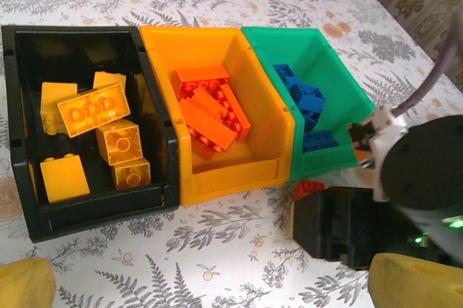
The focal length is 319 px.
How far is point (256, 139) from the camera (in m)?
0.356
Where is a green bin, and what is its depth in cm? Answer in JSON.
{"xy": [332, 81], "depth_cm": 39.6}
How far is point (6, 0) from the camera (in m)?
0.395
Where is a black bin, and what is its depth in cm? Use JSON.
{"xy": [23, 170], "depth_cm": 21.6}
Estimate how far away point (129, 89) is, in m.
0.339
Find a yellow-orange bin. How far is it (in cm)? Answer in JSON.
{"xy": [275, 158], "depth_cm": 32.7}
